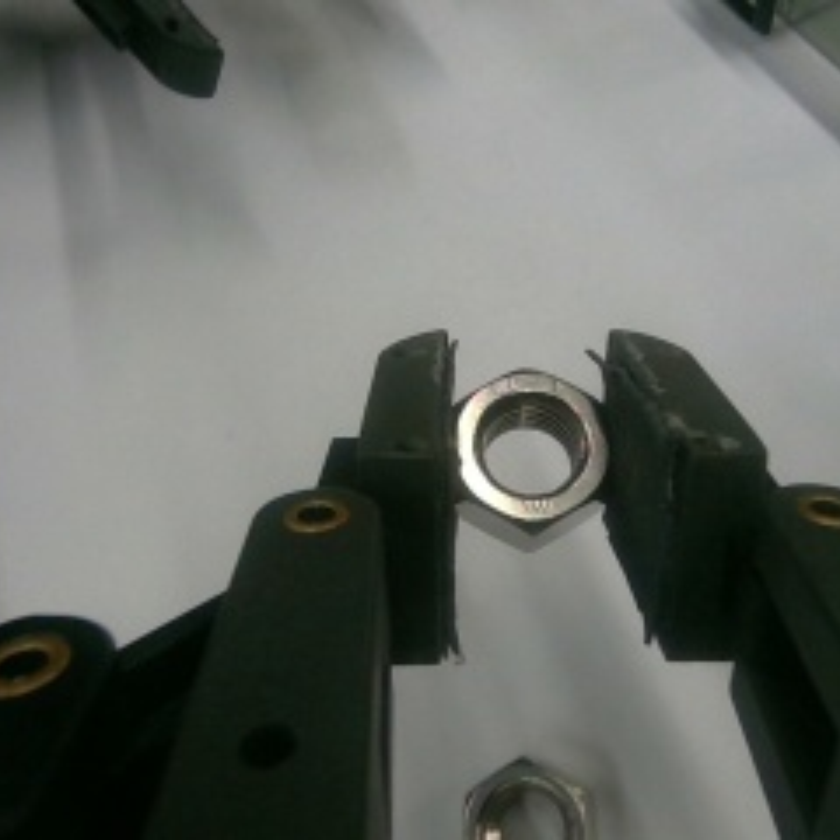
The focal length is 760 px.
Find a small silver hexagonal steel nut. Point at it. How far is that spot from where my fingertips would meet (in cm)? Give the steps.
Where the fingertips would meet: pixel (534, 464), depth: about 11.2 cm
Small silver hexagonal steel nut: pixel (523, 400), depth: about 9.5 cm
Forward = object depth - fingertip depth = 9.5 - 11.2 = -1.7 cm
Right of the fingertips: about -0.3 cm
Down from the fingertips: about -0.9 cm
Straight-line distance = sqrt(forward^2 + right^2 + down^2) = sqrt((-1.7)^2 + (-0.3)^2 + (-0.9)^2) = 1.9 cm
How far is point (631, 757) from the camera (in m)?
0.133
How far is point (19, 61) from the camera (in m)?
0.297
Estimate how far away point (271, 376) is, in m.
0.194
